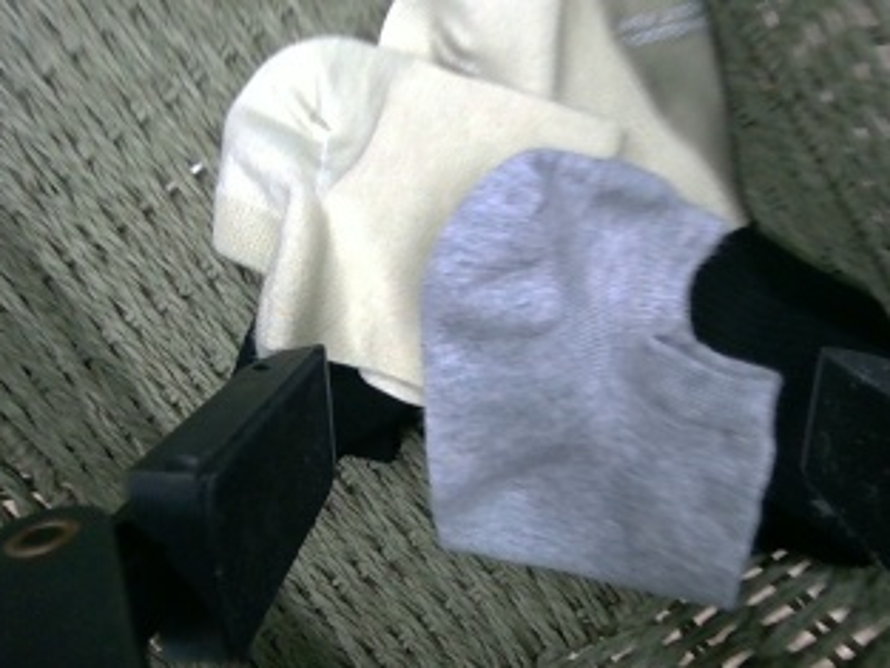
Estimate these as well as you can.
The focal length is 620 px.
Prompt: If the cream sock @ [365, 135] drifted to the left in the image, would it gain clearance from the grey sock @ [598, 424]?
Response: yes

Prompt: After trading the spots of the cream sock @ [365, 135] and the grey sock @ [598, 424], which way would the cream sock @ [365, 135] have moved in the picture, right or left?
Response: right

